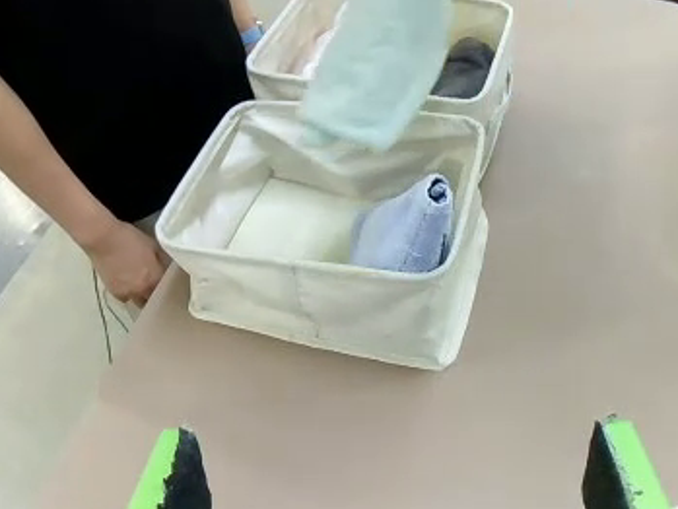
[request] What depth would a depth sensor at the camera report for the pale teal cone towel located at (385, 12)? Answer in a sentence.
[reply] It's about 51.5 cm away.
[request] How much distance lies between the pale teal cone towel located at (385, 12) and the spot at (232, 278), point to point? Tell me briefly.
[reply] Around 27.6 cm.
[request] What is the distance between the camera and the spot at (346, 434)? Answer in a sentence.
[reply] I'd estimate 62.5 cm.
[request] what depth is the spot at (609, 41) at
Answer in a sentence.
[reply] The camera is 99.8 cm from the spot at (609, 41).
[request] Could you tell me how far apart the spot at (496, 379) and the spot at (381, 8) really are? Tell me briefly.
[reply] Looks like 35.3 cm.
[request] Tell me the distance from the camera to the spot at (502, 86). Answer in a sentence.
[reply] The camera is 77.7 cm from the spot at (502, 86).
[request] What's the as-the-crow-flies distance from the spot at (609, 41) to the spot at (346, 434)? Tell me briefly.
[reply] Best guess: 74.1 cm.
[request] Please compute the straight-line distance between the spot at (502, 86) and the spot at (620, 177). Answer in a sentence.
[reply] My estimate is 18.7 cm.
